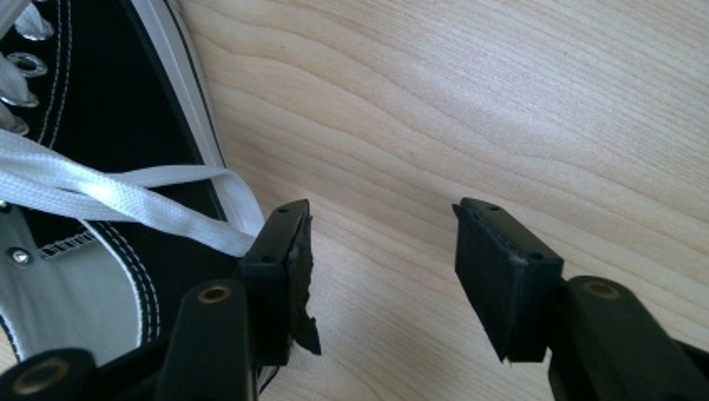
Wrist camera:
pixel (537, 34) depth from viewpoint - 15 centimeters
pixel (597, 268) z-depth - 15 centimeters
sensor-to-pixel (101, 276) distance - 15 centimeters
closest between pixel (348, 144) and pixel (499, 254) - Pixel (499, 254)
